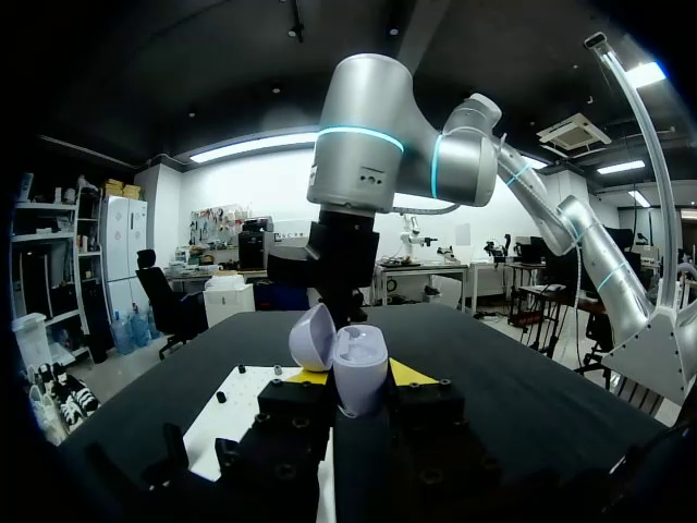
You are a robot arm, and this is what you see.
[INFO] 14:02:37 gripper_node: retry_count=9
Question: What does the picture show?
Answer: A gripper holds a small open pale purple case over a black table, with a silver robot arm and a cluttered workshop behind it.

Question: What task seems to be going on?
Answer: Handling a small open case

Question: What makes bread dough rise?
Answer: Gas from yeast

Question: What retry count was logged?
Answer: The logged retry count is 9.

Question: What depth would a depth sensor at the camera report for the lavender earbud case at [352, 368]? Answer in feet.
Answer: 0.3 feet

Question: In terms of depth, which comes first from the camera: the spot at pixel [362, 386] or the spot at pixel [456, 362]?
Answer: the spot at pixel [362, 386]

